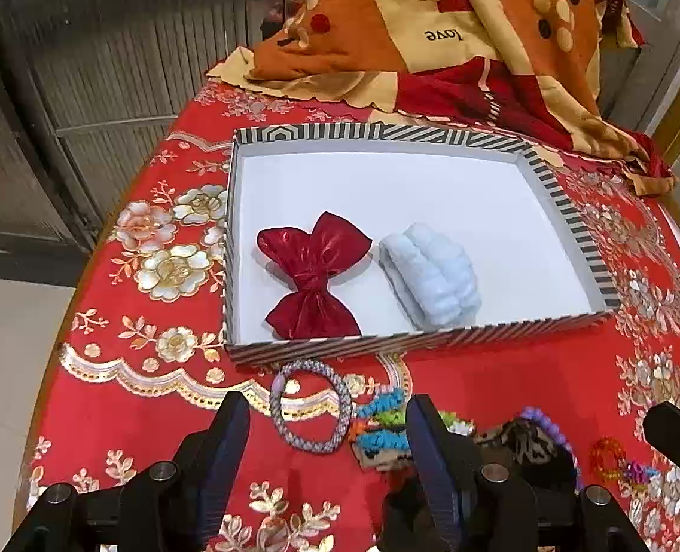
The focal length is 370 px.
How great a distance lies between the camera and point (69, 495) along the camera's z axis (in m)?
0.056

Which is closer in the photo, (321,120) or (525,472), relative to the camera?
(525,472)

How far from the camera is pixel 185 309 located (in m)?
0.259

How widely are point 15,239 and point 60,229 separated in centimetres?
34.0

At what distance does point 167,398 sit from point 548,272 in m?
0.341

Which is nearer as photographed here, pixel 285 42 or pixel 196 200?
pixel 196 200

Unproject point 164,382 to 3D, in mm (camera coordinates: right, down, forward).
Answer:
(-121, 71, 225)

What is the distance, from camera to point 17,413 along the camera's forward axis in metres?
0.858

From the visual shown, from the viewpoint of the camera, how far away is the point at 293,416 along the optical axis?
0.733 ft

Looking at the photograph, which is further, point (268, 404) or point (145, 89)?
point (145, 89)

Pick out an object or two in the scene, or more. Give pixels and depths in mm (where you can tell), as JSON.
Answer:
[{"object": "shiny red satin bow", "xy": [313, 278], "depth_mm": 256}, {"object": "round woven bracelet", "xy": [311, 406]}, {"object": "striped cardboard tray", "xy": [409, 337], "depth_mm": 227}, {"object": "fluffy pale-blue scrunchie", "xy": [430, 278], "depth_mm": 245}]

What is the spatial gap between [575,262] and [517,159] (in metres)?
0.153

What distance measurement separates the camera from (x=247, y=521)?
182mm

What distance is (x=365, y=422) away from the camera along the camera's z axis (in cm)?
21.1

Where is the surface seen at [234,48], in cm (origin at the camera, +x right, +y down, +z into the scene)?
(-21.1, -48.4, 64.2)

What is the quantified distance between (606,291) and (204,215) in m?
0.374

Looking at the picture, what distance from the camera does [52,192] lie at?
0.907 meters

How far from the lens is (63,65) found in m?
0.608
